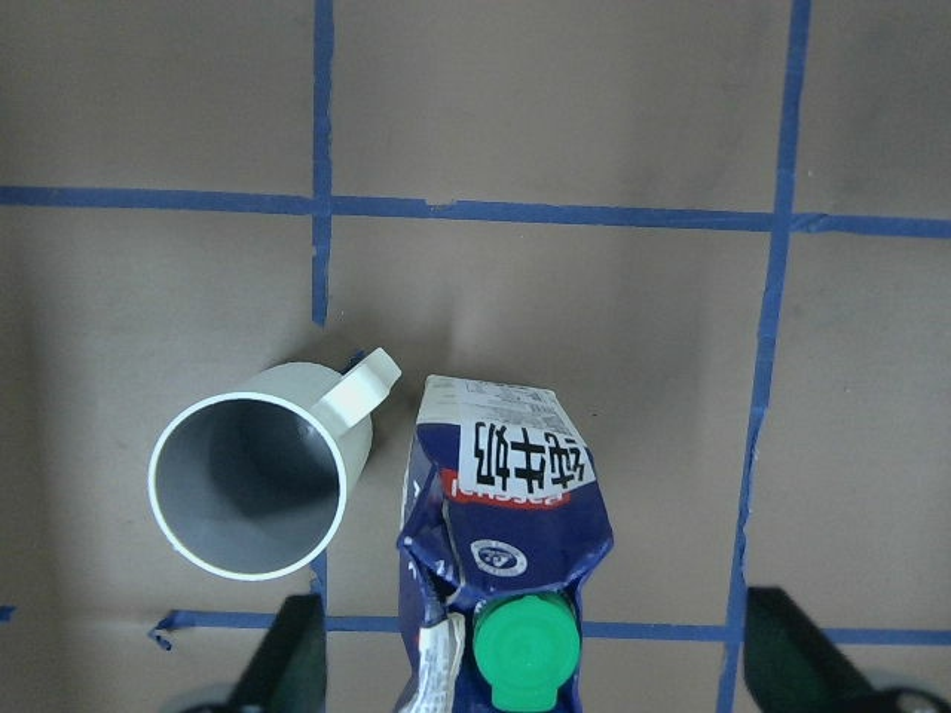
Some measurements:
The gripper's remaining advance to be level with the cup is 0.223 m.
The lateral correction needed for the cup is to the left.
